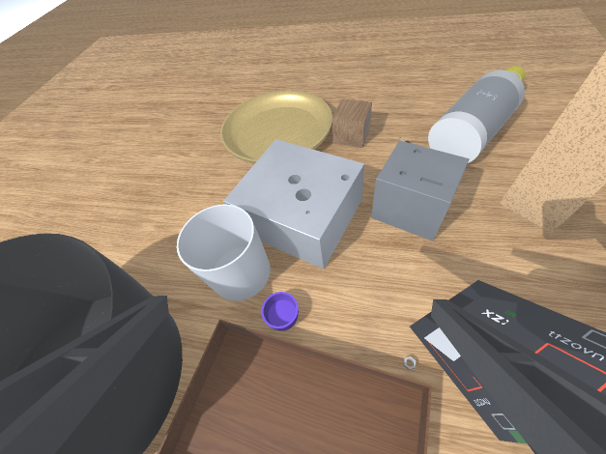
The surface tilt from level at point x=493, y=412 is 90°.
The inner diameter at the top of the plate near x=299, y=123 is 170mm.
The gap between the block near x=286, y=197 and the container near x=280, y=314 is 47mm.
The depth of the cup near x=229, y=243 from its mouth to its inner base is 76mm.
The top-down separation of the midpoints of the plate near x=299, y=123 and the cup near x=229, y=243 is 248mm.
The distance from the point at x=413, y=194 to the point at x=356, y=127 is 160mm.
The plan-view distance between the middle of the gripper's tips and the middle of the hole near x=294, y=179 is 192mm.
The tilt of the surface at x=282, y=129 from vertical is 90°.
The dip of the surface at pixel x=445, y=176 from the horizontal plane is 0°.
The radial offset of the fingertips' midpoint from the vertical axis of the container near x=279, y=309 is 75mm.
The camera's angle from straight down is 35°.
